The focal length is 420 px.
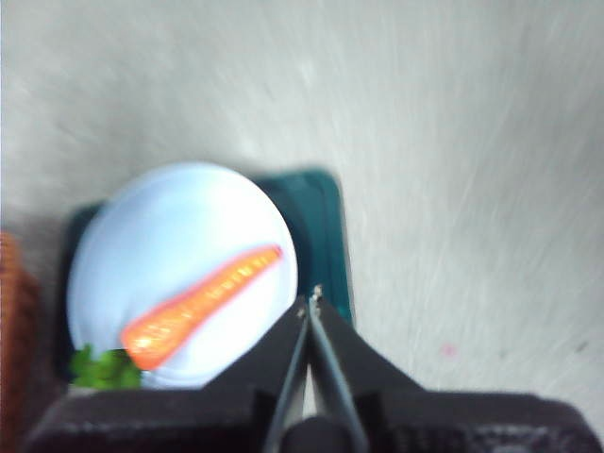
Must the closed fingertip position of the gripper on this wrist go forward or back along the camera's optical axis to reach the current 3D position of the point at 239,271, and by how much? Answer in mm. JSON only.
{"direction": "forward", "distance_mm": 215}

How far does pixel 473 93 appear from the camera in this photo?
1.231 feet

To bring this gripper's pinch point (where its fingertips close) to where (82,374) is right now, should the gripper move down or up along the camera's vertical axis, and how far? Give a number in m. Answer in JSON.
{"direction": "down", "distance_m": 0.082}

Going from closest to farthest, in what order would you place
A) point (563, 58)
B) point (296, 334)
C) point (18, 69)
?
point (296, 334) < point (563, 58) < point (18, 69)

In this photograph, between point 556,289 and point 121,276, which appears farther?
point 121,276

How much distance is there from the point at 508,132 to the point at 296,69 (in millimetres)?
204

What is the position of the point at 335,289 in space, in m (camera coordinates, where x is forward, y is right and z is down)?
(0.346, 0.021, 0.052)

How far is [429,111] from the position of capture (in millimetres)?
379

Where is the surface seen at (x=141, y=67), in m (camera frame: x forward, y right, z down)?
(0.462, -0.182, -0.170)

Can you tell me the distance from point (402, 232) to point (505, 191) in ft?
0.290

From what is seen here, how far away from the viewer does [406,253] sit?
13.73 inches

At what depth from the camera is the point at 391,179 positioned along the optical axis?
14.52 inches

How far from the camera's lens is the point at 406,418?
0.053m

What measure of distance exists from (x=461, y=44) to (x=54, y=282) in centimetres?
44.2

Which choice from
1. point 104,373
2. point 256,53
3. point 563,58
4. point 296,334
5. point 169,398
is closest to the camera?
point 169,398

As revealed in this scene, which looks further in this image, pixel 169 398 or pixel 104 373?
pixel 104 373

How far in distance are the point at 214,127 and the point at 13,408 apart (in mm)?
296

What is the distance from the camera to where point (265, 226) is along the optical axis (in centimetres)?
36.1

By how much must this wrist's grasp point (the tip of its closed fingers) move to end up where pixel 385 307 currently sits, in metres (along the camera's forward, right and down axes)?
(0.217, 0.060, 0.036)

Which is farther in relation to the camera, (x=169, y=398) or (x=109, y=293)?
(x=109, y=293)

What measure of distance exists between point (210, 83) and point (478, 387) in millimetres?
368

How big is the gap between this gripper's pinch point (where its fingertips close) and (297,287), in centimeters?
23.3

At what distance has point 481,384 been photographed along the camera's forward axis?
0.312 metres

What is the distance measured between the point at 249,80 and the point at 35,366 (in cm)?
33.5

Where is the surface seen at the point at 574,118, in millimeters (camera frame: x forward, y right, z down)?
(351, 217, -88)

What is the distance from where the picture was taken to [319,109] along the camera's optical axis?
40.3 centimetres

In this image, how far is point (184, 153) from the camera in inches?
16.58
